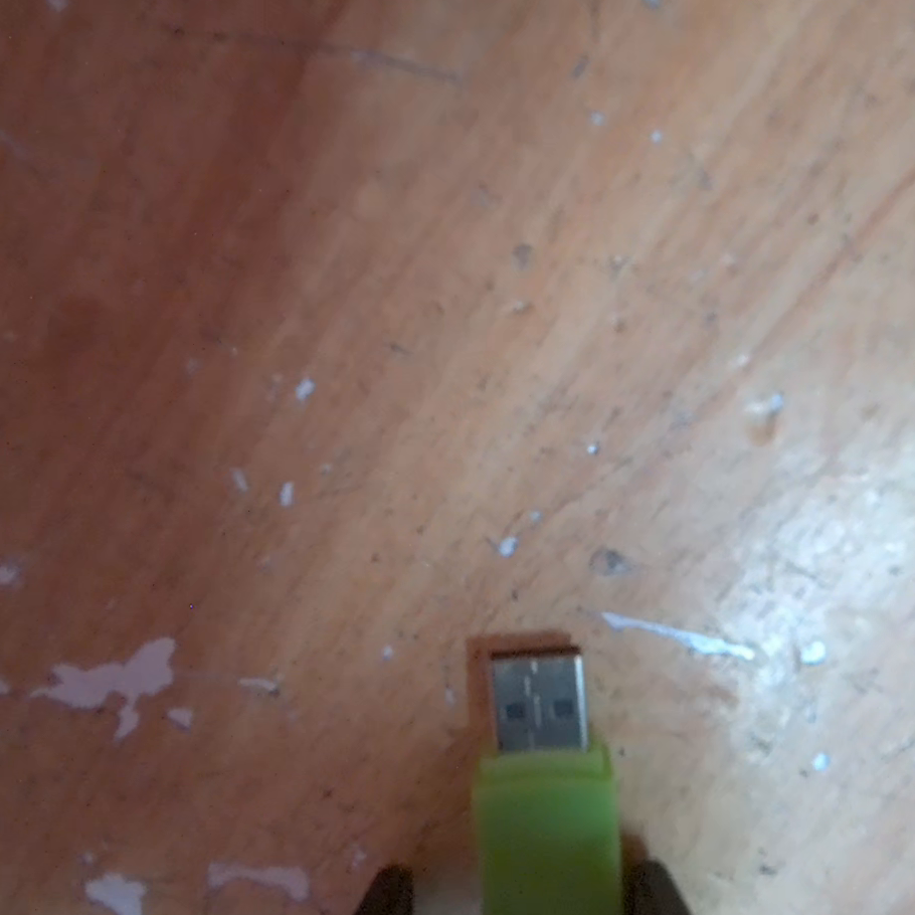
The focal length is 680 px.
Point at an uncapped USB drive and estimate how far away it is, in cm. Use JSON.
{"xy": [550, 904], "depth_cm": 8.5}
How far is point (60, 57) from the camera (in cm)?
7.3
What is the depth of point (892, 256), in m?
0.078
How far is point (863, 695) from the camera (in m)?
0.089
